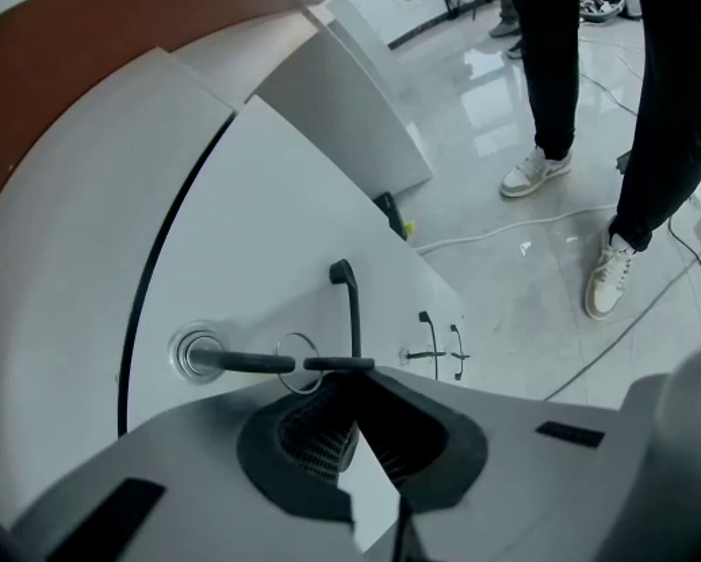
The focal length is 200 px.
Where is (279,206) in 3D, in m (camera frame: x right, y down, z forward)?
(-0.047, -0.048, 0.125)

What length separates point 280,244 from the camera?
12.0 cm

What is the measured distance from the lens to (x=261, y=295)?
0.104m

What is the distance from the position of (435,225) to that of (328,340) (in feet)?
2.281

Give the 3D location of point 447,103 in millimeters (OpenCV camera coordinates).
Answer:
(495, -902, 768)

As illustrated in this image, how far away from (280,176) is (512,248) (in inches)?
26.06

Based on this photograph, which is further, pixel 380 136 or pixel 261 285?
pixel 380 136

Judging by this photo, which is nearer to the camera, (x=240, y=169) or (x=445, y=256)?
(x=240, y=169)

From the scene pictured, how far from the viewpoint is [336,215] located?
0.567 feet

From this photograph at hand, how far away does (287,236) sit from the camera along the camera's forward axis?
0.413ft

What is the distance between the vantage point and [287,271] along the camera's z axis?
12.0 centimetres

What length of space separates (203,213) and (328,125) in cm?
64.5

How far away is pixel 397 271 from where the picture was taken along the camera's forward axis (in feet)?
0.819

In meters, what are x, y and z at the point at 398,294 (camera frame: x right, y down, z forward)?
(0.056, 0.016, 0.236)

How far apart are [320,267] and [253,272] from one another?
0.050m

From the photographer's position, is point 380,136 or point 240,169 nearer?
point 240,169

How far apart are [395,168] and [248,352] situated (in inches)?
31.80

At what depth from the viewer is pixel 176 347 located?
0.067m

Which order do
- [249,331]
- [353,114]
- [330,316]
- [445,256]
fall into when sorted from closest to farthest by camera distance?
[249,331] → [330,316] → [353,114] → [445,256]

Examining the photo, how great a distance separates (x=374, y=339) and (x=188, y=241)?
0.151 meters

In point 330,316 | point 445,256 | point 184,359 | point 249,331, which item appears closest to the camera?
point 184,359

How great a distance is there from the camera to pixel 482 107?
0.657 meters

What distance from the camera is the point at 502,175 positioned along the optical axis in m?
0.569
